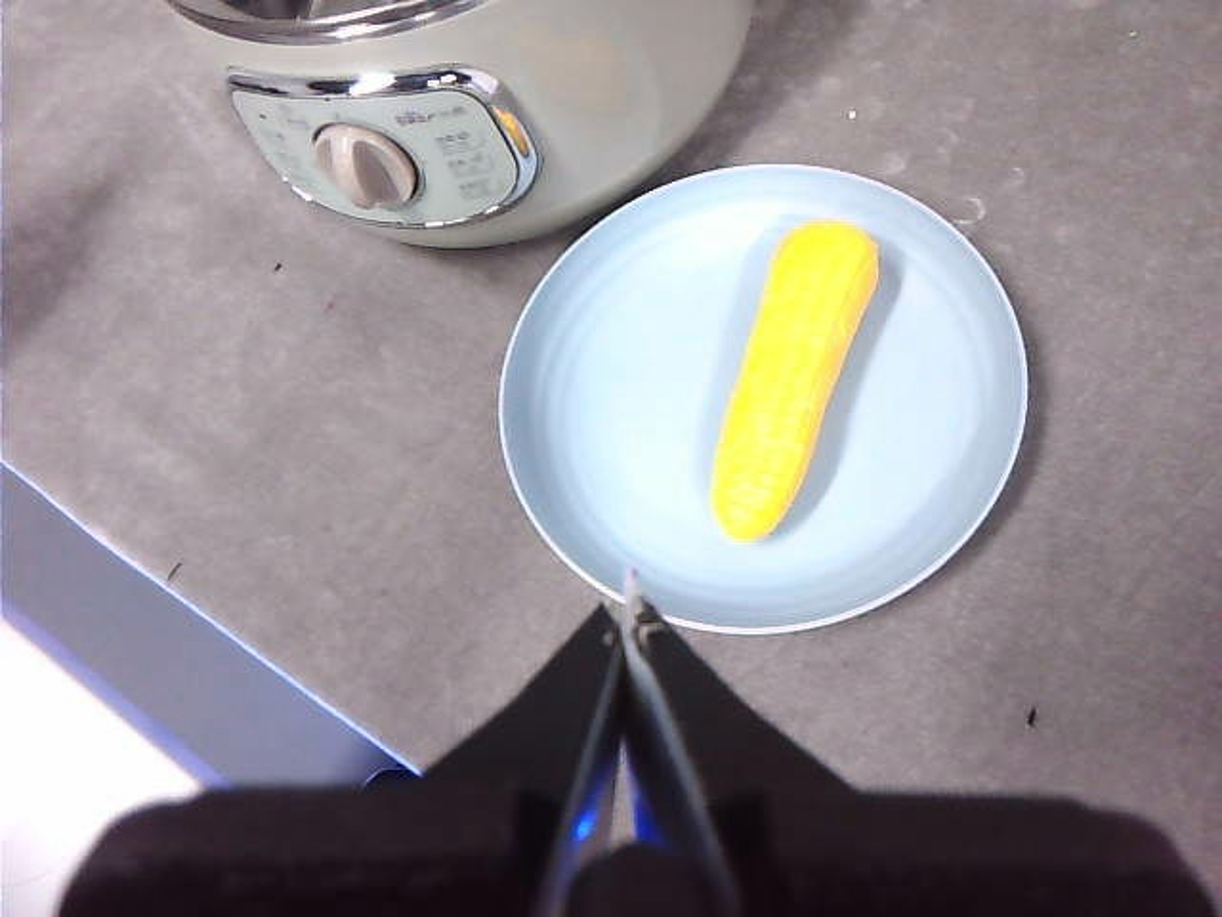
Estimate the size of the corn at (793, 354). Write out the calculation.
Real span: about 13.0 cm
Edges: (728, 531), (843, 223)
Span in pixels = sqrt((843 - 728)^2 + (531 - 223)^2) = 329 px
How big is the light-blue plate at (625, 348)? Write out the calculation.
Real span: about 19.9 cm
Edges: (501, 399), (1026, 399)
Span in pixels = 1026 - 501 = 525 px
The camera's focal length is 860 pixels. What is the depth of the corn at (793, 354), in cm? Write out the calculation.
Depth = focal length * real span / span in pixels = 860 * 13.0 / 329 = 34.0 cm
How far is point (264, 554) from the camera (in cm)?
37.1
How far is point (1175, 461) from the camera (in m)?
0.308
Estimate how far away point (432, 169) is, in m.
0.329
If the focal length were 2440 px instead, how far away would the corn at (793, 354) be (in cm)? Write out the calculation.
Depth = focal length * real span / span in pixels = 2440 * 13.0 / 329 = 96.4 cm
